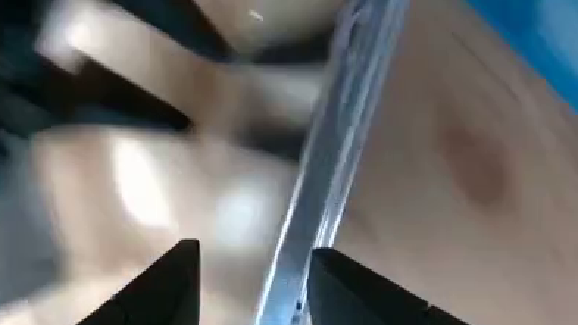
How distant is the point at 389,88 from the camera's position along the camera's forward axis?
0.620 feet

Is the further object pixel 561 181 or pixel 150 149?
pixel 150 149

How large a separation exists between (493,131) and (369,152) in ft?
0.146

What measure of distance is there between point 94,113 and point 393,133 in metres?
0.120

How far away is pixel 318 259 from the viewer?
0.097 metres

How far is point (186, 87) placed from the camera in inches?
9.27

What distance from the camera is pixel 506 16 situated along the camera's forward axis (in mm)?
165

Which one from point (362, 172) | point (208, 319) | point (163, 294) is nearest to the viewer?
point (163, 294)

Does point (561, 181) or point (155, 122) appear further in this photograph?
point (155, 122)

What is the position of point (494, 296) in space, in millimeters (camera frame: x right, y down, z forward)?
(70, 46, 173)

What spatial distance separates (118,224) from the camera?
283 mm

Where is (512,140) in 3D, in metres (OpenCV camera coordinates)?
(0.072, -0.007, 0.167)

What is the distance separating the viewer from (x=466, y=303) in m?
0.179

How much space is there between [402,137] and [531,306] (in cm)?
7.1

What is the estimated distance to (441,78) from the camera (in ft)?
0.584

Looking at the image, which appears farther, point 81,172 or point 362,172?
point 81,172

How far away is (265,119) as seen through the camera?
221 mm

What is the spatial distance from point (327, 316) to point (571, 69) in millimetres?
116

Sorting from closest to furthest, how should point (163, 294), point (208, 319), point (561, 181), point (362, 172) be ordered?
point (163, 294)
point (561, 181)
point (362, 172)
point (208, 319)

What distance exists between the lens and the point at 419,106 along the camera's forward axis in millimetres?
183

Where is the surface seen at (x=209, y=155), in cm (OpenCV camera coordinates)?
(-4.1, -0.4, 24.0)
